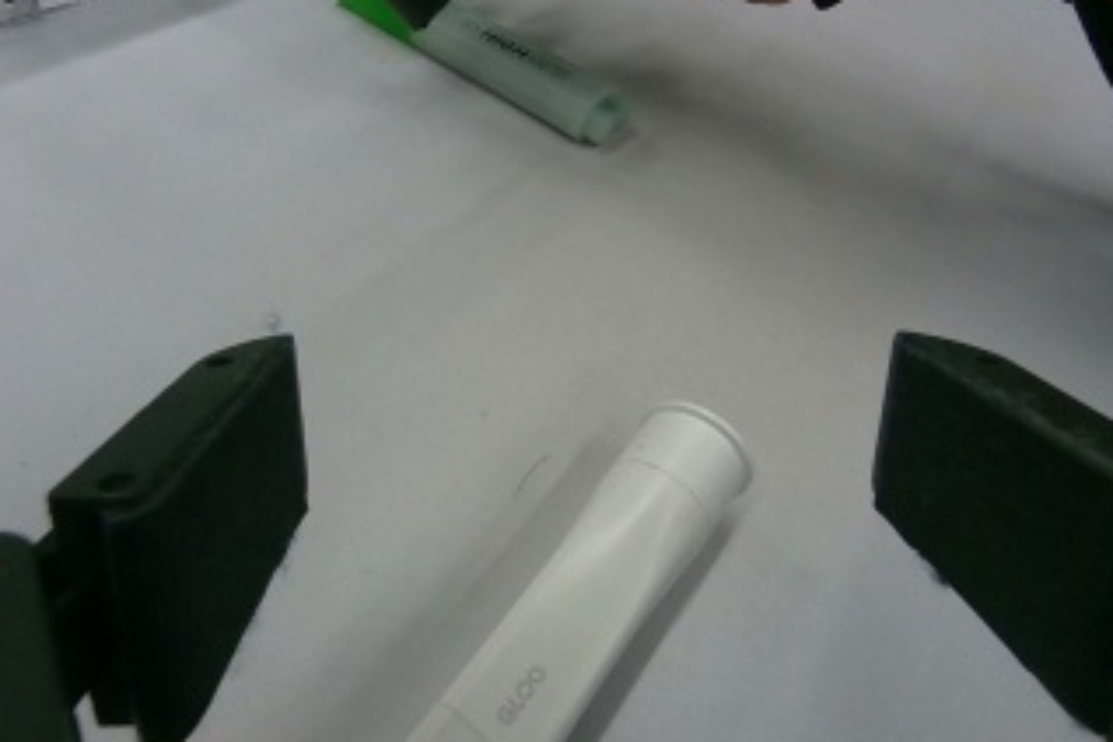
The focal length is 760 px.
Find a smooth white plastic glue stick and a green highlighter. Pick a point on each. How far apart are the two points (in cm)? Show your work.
Smooth white plastic glue stick: at (523, 687), depth: about 12.2 cm
Green highlighter: at (565, 96), depth: about 25.2 cm
Gap across the image: about 13.5 cm
Depth gap = 25.2 - 12.2 = 13.0 cm
Distance = sqrt(gap across the image^2 + depth gap^2) = sqrt(13.5^2 + 13.0^2) = 18.7 cm
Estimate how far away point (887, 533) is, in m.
0.179
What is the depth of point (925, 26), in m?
0.385
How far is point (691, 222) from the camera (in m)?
0.243
